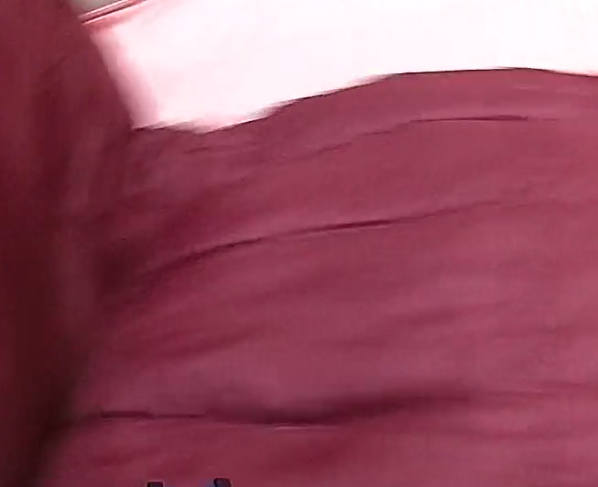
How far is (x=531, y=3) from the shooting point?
1.309ft

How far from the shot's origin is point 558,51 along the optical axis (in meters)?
0.340

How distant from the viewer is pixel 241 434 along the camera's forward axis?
0.171 meters

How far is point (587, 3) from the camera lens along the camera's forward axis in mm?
378

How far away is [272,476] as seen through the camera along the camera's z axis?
6.07 inches

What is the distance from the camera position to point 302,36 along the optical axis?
0.464 m

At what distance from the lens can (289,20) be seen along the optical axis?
1.605 feet

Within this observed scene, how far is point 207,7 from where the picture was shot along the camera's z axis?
562 mm
